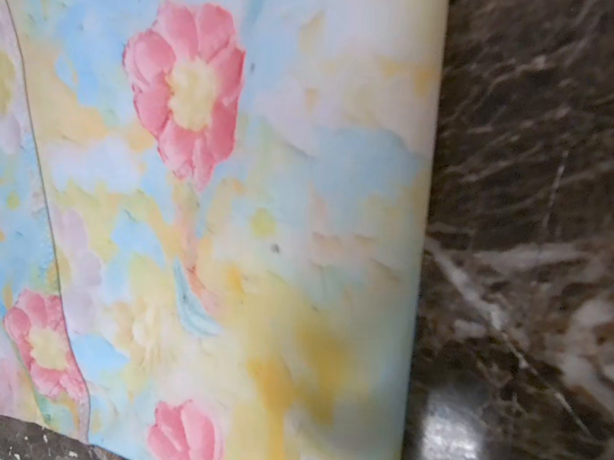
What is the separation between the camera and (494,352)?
0.101 m

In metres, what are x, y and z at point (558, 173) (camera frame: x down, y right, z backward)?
(-0.010, 0.050, -0.092)

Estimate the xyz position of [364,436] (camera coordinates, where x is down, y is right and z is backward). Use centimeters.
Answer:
(4.6, 1.4, -10.4)

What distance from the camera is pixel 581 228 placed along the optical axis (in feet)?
0.296

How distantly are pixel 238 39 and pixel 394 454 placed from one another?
0.328 feet

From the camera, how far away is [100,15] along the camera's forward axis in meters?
0.138

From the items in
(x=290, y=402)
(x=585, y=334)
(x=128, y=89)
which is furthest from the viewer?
(x=128, y=89)

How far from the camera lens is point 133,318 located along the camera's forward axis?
152 millimetres

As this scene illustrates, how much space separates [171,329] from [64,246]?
0.056 m

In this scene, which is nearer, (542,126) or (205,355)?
(542,126)

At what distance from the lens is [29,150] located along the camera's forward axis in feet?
0.549

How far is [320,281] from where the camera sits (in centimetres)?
10.5

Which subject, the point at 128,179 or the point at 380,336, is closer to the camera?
the point at 380,336

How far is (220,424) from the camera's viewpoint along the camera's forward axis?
12.8 centimetres

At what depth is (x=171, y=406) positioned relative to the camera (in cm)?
14.2

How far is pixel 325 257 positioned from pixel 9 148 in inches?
5.40

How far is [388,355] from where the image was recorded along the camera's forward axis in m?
0.103

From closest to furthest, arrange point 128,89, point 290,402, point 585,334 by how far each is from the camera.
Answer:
point 585,334
point 290,402
point 128,89

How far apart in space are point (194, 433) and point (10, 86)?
12.9 centimetres

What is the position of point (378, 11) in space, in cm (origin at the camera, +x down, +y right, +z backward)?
(-4.1, 1.4, -9.5)

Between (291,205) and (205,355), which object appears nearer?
(291,205)

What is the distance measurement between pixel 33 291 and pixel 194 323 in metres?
0.088

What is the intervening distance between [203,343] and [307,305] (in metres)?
0.040
